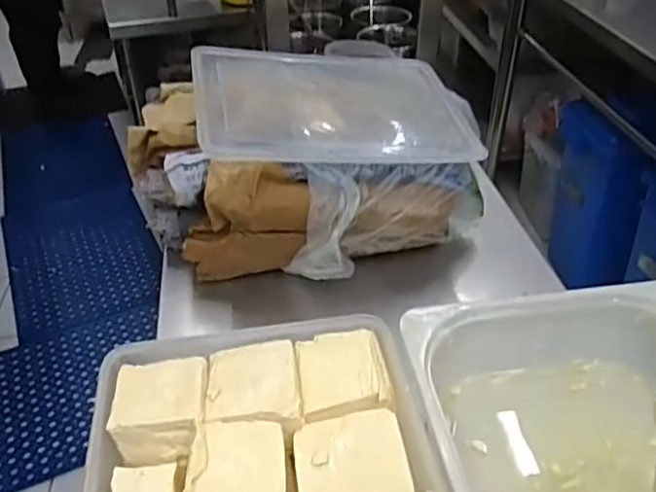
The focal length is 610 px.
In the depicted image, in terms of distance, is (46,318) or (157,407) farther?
(46,318)

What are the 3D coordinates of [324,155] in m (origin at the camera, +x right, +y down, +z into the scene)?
(-0.004, -0.110, 0.733)

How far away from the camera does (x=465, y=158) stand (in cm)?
78.2

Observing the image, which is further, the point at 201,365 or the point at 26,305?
the point at 26,305

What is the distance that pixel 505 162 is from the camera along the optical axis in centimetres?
245.6

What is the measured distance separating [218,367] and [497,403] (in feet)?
0.91

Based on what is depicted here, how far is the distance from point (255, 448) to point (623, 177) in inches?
58.57

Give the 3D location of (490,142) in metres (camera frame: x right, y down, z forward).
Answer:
(0.650, -0.416, 2.440)

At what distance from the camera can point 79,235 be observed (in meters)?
2.38

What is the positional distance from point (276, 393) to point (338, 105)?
1.426ft

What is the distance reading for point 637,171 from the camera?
1.57 metres

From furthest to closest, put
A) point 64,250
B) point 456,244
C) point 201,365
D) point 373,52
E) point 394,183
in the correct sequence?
point 64,250 > point 373,52 > point 456,244 > point 394,183 > point 201,365

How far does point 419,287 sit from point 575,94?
1.51 meters

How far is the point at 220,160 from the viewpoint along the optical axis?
699 mm

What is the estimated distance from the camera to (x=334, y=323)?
575 millimetres

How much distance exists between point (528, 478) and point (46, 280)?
6.401 feet

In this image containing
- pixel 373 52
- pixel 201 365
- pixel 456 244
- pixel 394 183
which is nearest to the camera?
pixel 201 365

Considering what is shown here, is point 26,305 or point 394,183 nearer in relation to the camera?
point 394,183

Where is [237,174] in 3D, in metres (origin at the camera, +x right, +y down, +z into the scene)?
(-0.103, -0.082, 0.699)

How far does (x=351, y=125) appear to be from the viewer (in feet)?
2.54

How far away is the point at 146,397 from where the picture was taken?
1.668 ft

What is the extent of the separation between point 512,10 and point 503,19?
0.07m

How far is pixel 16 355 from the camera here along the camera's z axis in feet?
6.04
